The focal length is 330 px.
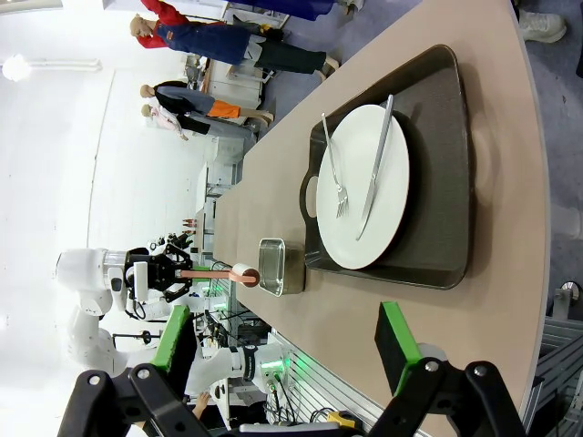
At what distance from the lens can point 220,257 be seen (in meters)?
2.812

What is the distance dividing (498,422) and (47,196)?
19.733 feet

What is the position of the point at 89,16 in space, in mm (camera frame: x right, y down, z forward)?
(-3061, -3136, 3598)

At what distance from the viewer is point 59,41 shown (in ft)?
12.597

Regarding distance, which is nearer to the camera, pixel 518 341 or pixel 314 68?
pixel 518 341

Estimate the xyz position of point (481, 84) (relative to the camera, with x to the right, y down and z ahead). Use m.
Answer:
(0.215, -0.160, 0.310)

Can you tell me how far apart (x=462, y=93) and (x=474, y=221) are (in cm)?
14.4

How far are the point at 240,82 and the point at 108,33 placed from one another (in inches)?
94.96

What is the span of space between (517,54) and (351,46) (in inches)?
90.60

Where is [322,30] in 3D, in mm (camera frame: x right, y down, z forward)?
(283, -1795, 2690)

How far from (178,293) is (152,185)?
5.073 meters

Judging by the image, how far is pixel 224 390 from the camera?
2.205m

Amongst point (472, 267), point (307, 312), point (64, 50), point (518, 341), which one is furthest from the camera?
point (64, 50)

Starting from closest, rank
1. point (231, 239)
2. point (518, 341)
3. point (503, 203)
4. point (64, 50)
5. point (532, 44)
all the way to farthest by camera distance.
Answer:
point (518, 341), point (503, 203), point (532, 44), point (231, 239), point (64, 50)

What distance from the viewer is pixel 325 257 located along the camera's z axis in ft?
2.046

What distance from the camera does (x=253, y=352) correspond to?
1119 mm

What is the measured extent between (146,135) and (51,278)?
2.931 metres

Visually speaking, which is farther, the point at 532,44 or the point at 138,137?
the point at 138,137

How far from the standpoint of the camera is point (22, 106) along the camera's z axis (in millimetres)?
4153

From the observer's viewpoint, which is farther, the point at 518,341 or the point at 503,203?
the point at 503,203

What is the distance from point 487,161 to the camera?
306 millimetres

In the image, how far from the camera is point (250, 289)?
111.2cm

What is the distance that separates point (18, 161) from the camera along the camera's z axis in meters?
4.166
